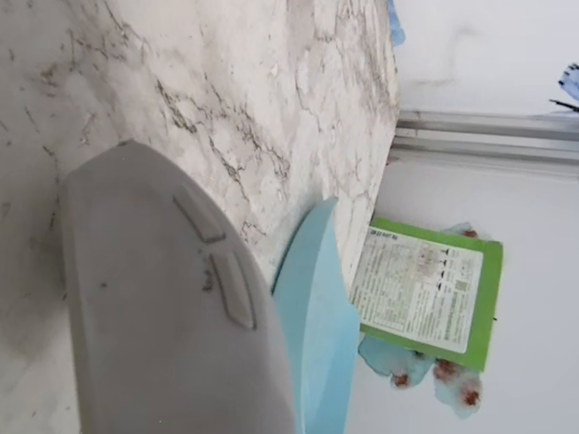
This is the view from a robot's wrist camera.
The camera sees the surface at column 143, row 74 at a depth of 0.167 metres.
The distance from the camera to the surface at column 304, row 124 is 0.307 metres.
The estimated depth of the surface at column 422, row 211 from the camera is 0.582 metres.
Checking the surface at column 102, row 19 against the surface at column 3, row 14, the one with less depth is the surface at column 3, row 14.
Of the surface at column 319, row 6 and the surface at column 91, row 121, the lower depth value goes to the surface at column 91, row 121.
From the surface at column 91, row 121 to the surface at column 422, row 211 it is 0.468 metres.
